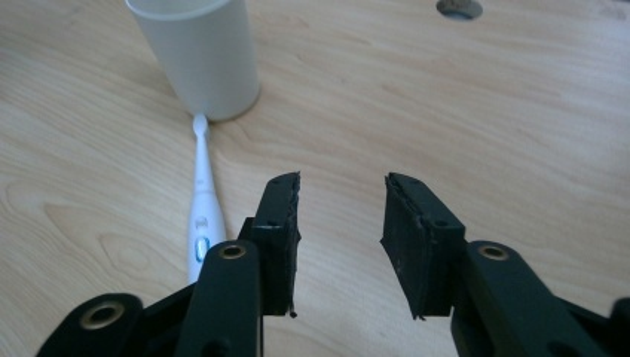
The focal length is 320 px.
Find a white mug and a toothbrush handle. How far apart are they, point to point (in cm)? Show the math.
White mug: at (195, 30), depth ≈ 20.0 cm
Toothbrush handle: at (207, 228), depth ≈ 19.7 cm
Gap across the image ≈ 12.3 cm
Depth gap = 20.0 - 19.7 = 0.3 cm
Total distance = sqrt(gap across the image^2 + depth gap^2) = sqrt(12.3^2 + 0.3^2) = 12.3 cm
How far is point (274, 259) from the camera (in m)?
0.075
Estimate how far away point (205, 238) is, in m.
0.192
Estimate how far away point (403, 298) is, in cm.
19.3
